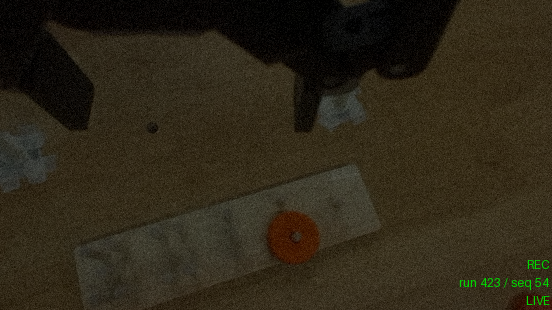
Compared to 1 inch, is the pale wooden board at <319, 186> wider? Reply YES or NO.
YES
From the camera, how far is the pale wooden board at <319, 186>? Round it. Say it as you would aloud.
Eleven inches
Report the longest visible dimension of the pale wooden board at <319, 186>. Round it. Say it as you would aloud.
Eight inches
